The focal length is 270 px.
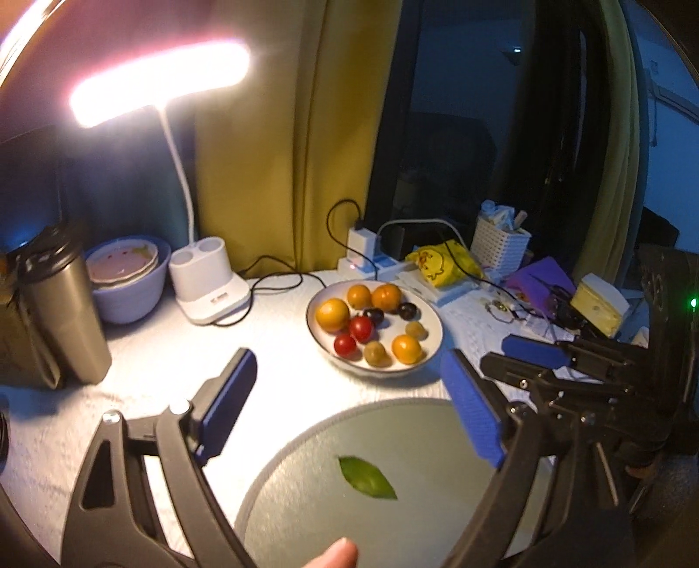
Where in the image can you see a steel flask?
(66, 306)

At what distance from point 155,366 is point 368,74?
451mm

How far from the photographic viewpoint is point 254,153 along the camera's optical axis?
0.31 metres

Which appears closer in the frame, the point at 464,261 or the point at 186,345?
the point at 186,345

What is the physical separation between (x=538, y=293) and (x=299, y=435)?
0.48 metres

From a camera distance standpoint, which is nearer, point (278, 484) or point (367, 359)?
point (278, 484)

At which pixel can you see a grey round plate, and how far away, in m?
(414,437), 0.223 m

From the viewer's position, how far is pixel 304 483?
0.17m

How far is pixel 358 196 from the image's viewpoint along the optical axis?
1.339ft

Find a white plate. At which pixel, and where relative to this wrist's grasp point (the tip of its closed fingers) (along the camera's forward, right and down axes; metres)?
[430, 323], offset (0.225, 0.114, 0.022)

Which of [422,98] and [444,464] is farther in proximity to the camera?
[422,98]

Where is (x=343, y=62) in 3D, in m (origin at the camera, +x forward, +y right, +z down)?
(0.267, -0.006, -0.292)

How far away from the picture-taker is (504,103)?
560 millimetres

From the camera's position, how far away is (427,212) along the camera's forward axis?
26.40 inches

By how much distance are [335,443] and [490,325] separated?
0.31 metres

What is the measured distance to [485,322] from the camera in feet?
1.30

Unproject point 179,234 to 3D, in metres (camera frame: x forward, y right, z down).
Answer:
(0.317, -0.235, -0.067)

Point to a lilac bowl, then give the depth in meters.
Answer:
(134, 302), 0.255 meters

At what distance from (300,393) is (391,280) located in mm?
273

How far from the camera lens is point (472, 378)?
89mm

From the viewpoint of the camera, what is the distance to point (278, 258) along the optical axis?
44.2 centimetres
